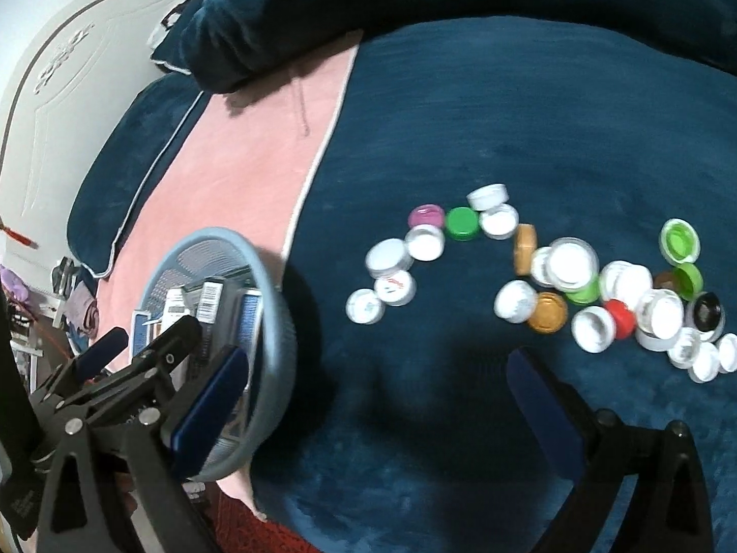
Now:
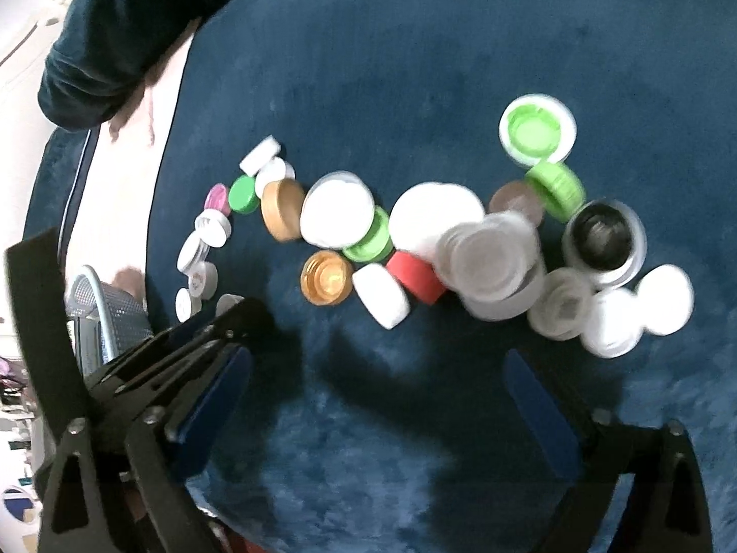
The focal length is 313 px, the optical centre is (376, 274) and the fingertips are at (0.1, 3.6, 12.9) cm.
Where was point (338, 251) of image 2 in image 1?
[562, 293]
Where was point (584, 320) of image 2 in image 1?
[694, 359]
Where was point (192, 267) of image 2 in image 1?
[388, 272]
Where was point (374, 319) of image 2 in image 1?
[579, 346]
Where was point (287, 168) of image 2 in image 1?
[516, 216]
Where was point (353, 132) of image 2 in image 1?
[567, 204]
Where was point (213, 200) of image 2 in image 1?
[423, 217]
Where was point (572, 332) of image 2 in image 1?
[687, 365]
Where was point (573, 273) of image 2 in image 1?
[691, 331]
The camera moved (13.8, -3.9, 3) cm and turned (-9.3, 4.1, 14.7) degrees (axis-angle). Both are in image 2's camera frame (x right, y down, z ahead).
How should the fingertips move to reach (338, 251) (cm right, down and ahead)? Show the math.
Same point in image 1: (562, 293)
Lens distortion: too large to triangulate
Depth ≈ 17.9 cm
Right of the camera = (x - centre x) · depth / focal length = (338 - 376) · 17.9 / 313 = -2.2 cm
Down from the camera = (y - centre y) · depth / focal length = (251 - 274) · 17.9 / 313 = -1.3 cm
From the fingertips = (right, down, depth) - fingertips = (-2.2, -1.3, 17.9) - (0.1, 3.6, 12.9) = (-2.3, -4.9, 5.0) cm
If I closed now, would that point be between the fingertips? no
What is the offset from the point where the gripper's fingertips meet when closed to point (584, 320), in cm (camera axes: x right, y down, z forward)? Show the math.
Same point in image 1: (694, 359)
Lens distortion: large, but it mostly cancels out here
With the camera's turn undone = (694, 359) rotated by (9.3, -4.1, -14.7) degrees = (653, 229)
Parallax in y = 229 - 320 = -91 px
Pixels from centre = 229 - 274 = -45 px
Depth = (focal length · move down - pixels from centre · move ahead) / parallax = (313 · (-3.9) - (-45) · 3) / (-91) = (-1220.7 - (-135)) / (-91) = -1085.7 / (-91) = 11.9 cm
Right of the camera ≈ 9.5 cm
Down from the camera ≈ 2.1 cm
From the fingertips = (right, down, depth) - fingertips = (9.5, 2.1, 11.9) - (0.1, 3.6, 12.9) = (9.4, -1.5, -1.0) cm
If I closed now, would that point be between the fingertips? no
